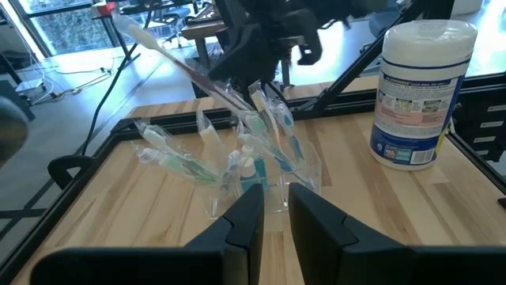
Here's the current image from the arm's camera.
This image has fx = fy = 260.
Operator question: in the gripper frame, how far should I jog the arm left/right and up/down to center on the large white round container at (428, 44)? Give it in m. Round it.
Right: 0.20 metres, up: 0.06 metres.

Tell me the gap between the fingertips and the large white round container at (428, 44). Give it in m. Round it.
Approximately 0.32 metres.

